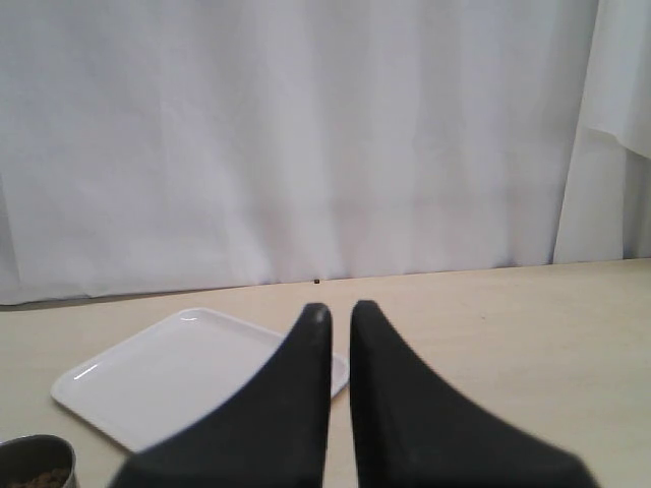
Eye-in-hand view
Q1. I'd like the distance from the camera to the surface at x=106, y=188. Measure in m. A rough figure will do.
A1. 0.64 meters

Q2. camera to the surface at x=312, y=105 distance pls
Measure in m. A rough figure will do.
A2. 0.62 meters

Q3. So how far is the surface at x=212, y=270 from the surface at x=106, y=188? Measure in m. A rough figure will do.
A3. 0.17 meters

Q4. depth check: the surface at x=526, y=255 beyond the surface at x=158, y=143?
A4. Yes

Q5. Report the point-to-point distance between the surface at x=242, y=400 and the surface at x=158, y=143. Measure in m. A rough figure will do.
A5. 0.60 meters

